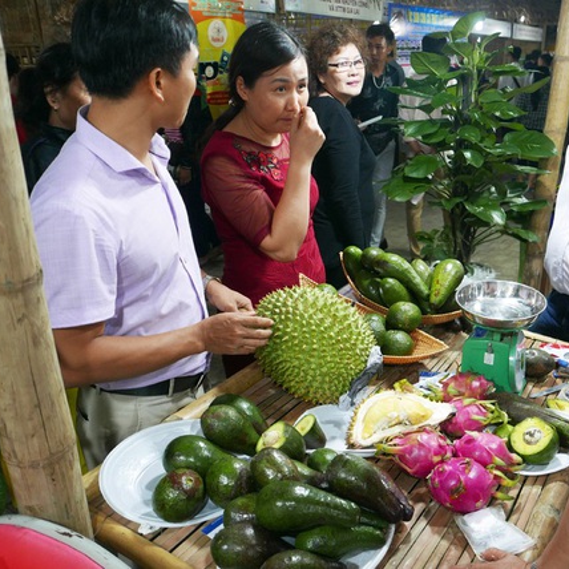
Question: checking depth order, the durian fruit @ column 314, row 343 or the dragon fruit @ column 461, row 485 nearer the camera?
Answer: the dragon fruit

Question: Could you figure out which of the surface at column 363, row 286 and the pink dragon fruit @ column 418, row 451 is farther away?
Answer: the surface at column 363, row 286

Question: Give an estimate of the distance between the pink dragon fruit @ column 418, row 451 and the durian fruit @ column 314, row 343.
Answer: 1.1 ft

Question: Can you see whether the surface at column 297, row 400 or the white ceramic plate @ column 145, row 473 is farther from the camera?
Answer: the surface at column 297, row 400

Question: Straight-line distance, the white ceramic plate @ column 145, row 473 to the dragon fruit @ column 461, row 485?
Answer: 1.9 ft

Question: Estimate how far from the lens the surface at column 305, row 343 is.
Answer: 5.2 ft

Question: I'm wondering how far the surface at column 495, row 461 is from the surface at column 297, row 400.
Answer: 1.6 ft

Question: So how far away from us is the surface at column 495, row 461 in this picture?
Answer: 4.4 ft

